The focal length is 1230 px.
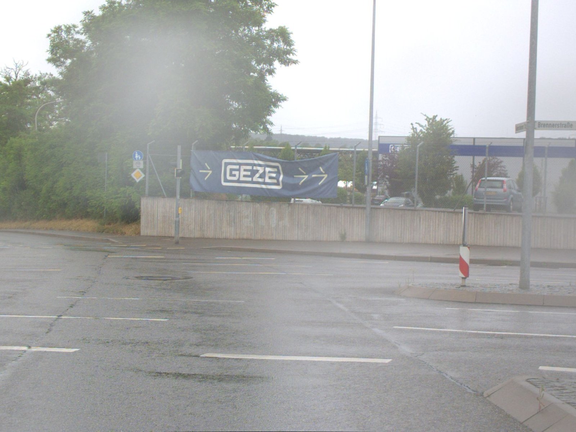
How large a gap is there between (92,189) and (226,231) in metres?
20.3

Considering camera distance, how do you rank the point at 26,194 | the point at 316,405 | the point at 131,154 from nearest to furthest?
1. the point at 316,405
2. the point at 131,154
3. the point at 26,194

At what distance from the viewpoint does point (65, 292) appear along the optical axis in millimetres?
20036

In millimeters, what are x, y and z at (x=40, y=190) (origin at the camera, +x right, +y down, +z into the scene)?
(-14971, -1514, 74417)

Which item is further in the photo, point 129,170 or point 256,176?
point 129,170

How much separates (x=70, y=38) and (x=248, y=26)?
13125 millimetres

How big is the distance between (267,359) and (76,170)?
5584 centimetres

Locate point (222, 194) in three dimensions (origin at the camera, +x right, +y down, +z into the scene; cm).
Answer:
(-261, -85, 4934)

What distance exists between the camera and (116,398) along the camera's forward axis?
940cm

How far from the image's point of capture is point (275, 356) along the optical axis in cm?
1198

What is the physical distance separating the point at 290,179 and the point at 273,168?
3.13ft

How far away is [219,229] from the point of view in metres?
44.6

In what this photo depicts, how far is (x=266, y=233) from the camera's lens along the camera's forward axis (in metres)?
43.0

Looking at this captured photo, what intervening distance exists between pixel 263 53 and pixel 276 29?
1166 millimetres

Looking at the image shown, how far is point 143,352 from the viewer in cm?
1198

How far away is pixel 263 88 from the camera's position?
51.5 meters

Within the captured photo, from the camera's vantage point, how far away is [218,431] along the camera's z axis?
8.07 meters

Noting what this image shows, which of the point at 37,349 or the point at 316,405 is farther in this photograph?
the point at 37,349

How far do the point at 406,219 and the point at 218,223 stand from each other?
333 inches

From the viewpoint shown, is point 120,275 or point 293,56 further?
point 293,56

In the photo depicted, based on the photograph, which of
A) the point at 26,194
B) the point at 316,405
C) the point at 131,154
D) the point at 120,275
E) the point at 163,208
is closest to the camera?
the point at 316,405

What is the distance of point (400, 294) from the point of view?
791 inches

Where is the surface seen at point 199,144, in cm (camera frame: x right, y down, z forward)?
(-360, -289, 5015)
